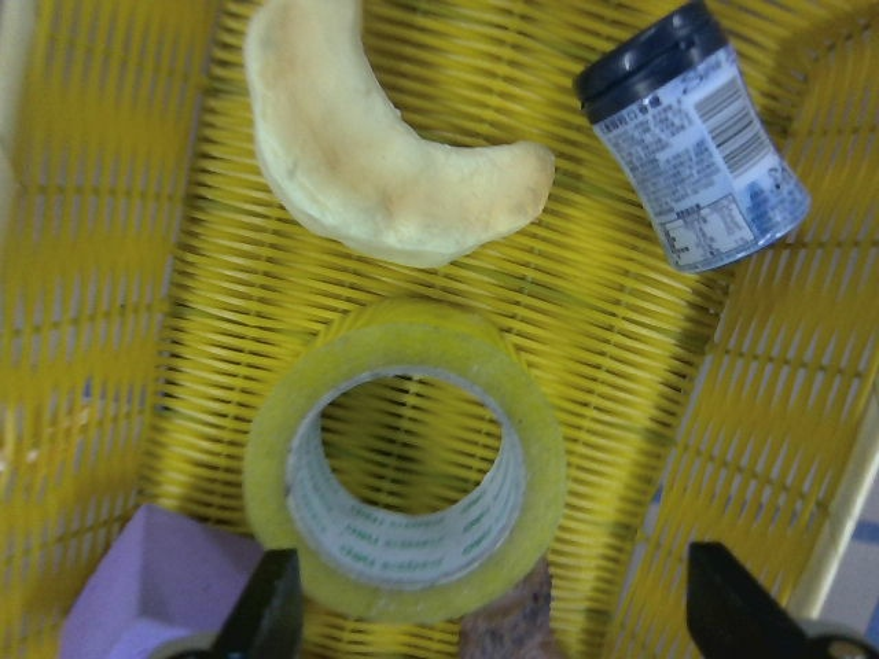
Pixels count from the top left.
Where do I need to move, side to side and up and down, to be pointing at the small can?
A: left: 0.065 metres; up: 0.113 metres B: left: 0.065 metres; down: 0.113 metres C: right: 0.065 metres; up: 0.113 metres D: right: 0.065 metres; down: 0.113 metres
C
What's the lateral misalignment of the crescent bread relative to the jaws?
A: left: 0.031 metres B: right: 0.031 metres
A
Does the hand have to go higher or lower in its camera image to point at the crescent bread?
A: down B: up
B
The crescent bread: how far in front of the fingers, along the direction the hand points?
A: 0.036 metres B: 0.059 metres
B
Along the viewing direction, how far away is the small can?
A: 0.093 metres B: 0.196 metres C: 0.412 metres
B
